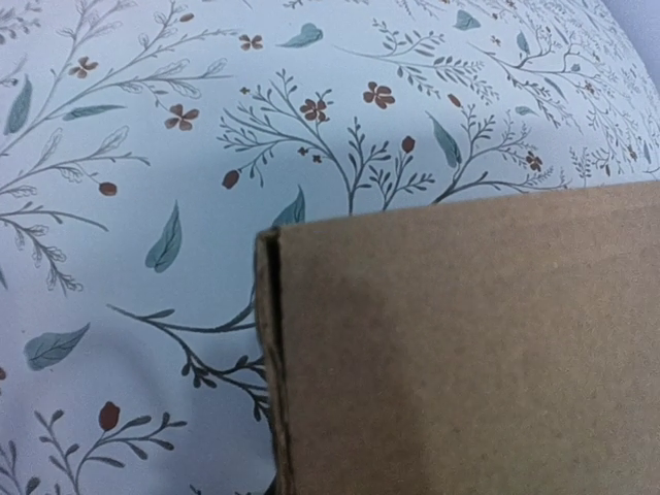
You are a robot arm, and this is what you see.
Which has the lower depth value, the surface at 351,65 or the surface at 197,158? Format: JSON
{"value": "surface at 197,158"}
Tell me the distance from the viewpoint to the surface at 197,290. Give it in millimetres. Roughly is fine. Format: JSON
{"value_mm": 118}
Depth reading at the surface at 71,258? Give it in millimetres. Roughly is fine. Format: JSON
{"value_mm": 108}
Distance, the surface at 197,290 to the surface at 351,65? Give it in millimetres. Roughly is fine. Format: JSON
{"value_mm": 129}
